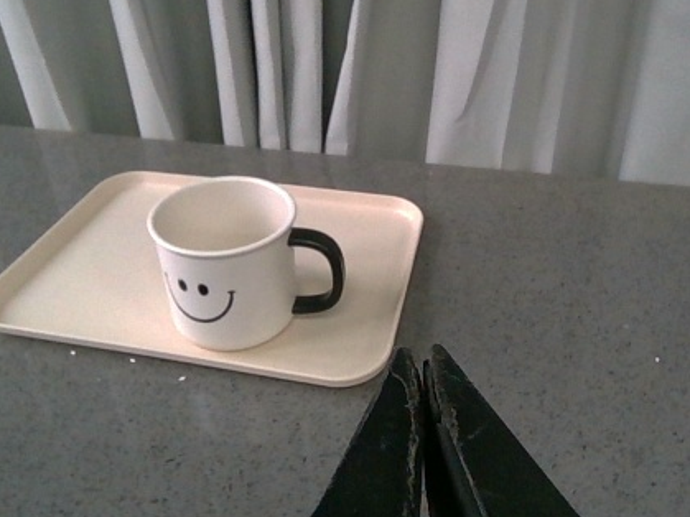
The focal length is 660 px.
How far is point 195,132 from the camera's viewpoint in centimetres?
74.4

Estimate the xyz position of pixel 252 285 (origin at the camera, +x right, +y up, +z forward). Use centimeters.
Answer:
(-5.7, -1.6, 41.1)

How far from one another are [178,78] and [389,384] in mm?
680

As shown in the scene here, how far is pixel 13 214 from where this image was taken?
1.991 feet

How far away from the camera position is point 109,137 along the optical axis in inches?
29.18

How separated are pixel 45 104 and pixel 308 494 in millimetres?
581

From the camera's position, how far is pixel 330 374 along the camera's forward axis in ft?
1.403

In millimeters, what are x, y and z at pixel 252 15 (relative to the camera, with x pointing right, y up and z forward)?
(-88, 232, 617)

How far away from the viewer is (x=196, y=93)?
71.6cm

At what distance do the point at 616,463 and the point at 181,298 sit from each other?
0.905 ft

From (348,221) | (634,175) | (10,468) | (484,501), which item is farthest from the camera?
(634,175)

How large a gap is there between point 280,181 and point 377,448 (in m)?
0.585

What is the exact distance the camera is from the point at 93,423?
40.5cm

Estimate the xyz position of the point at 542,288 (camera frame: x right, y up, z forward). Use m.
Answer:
(0.150, -0.023, 0.497)

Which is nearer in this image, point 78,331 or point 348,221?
point 78,331

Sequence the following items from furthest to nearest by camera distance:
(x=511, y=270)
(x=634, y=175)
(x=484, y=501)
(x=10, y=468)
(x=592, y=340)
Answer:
(x=634, y=175)
(x=511, y=270)
(x=592, y=340)
(x=10, y=468)
(x=484, y=501)

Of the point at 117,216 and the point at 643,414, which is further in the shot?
the point at 117,216

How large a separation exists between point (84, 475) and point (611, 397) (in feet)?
1.031

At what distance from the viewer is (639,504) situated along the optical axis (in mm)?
348

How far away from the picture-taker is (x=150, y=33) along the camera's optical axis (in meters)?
0.660

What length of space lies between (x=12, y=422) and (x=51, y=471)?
0.169 feet

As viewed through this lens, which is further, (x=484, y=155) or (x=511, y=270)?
(x=484, y=155)

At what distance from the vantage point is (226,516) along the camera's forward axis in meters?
0.351
